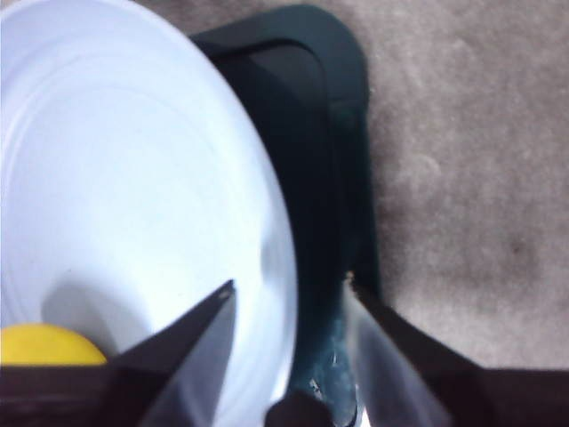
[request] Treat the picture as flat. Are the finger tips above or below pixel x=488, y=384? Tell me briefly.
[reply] In the picture, the finger tips are above pixel x=488, y=384.
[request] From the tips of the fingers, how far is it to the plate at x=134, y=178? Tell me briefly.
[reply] Looks like 9.0 cm.
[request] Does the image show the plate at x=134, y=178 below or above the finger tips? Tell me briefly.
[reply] The plate at x=134, y=178 appears above the finger tips in the image.
